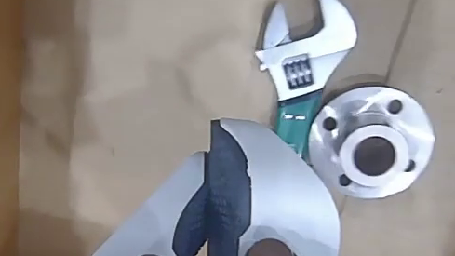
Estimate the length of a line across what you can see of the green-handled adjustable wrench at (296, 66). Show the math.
Real size ~ 3.4 cm
Opposite edges: (259, 49), (328, 80)
Size in pixels = sqrt((328 - 259)**2 + (80 - 49)**2) = 76 px
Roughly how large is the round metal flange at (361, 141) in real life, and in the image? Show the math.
Real size ~ 5.7 cm
Opposite edges: (308, 141), (434, 141)
Size in pixels = 434 - 308 = 126 px
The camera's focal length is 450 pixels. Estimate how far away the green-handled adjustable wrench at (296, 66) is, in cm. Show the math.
Distance from the camera = focal length * real size / size in pixels = 450 * 3.4 / 76 = 20.1 cm
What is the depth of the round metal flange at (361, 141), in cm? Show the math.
Distance from the camera = focal length * real size / size in pixels = 450 * 5.7 / 126 = 20.4 cm
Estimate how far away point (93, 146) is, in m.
0.235
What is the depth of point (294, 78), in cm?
20.2
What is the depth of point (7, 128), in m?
0.227
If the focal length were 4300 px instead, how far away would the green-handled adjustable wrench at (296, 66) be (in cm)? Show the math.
Distance from the camera = focal length * real size / size in pixels = 4300 * 3.4 / 76 = 192.4 cm
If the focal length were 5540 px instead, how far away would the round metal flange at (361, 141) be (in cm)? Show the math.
Distance from the camera = focal length * real size / size in pixels = 5540 * 5.7 / 126 = 250.6 cm
